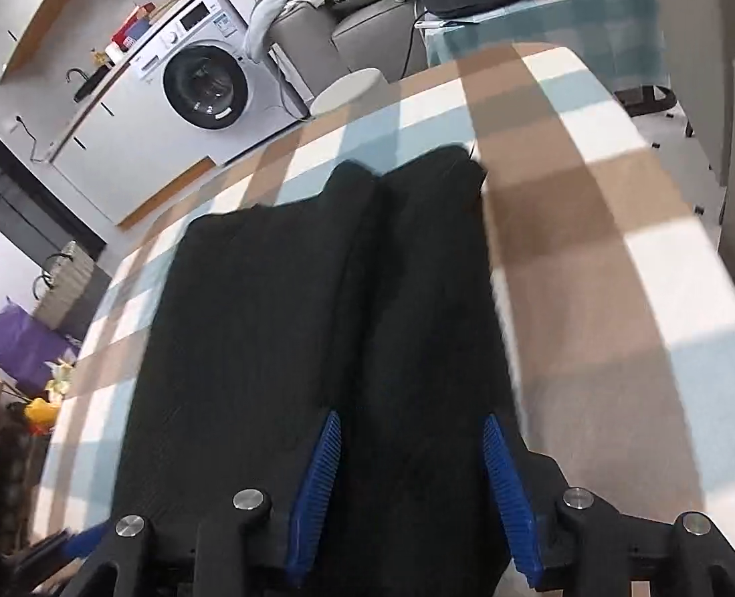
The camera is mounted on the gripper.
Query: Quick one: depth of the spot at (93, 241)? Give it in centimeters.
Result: 283.9 centimeters
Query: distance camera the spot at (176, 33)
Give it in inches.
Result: 69.3 inches
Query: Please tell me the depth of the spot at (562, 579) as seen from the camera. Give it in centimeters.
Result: 5.8 centimeters
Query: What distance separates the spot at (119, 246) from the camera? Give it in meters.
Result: 2.959 meters
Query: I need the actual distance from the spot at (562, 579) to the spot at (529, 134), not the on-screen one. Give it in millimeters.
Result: 311 millimeters
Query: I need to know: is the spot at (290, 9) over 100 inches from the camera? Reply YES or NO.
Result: NO
